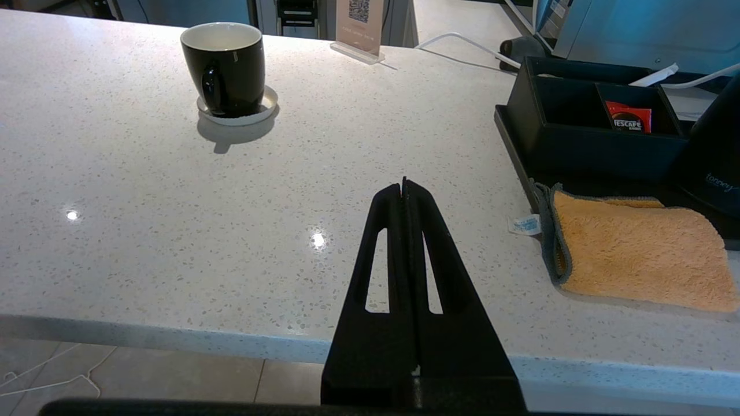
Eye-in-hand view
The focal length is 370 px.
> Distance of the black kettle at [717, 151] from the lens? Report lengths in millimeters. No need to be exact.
roughly 371 mm
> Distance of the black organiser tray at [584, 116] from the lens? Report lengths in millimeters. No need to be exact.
roughly 429 mm
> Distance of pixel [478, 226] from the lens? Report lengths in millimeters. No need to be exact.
roughly 347 mm
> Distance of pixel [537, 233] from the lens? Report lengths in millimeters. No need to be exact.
roughly 340 mm
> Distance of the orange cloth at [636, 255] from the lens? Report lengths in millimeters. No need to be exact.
roughly 310 mm
